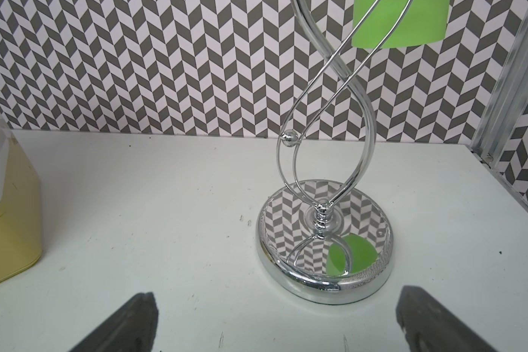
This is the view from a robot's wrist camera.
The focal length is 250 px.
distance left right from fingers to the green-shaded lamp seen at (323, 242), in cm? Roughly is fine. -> right by 7 centimeters
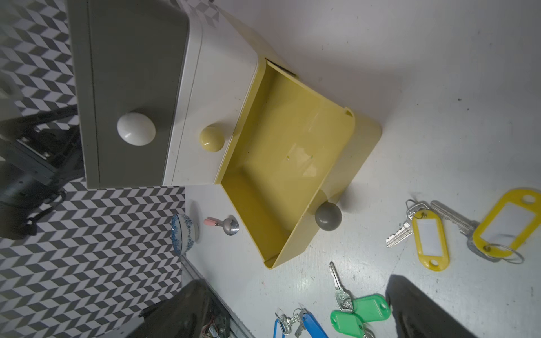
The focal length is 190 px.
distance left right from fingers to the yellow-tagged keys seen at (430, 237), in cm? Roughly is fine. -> right by 12 centimeters
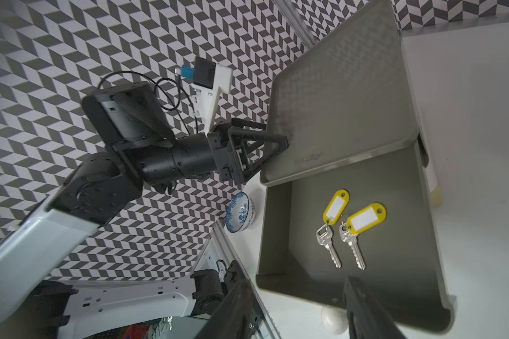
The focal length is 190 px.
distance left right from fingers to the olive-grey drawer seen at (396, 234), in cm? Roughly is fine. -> right by 12 centimeters
